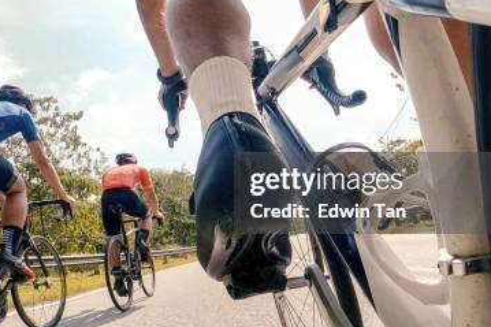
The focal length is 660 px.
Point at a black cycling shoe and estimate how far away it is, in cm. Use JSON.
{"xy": [218, 216], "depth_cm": 83.1}
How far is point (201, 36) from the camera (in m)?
0.984
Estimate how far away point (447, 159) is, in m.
0.711
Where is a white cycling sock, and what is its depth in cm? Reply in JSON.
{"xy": [222, 89], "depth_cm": 92.6}
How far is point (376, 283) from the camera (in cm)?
99.1
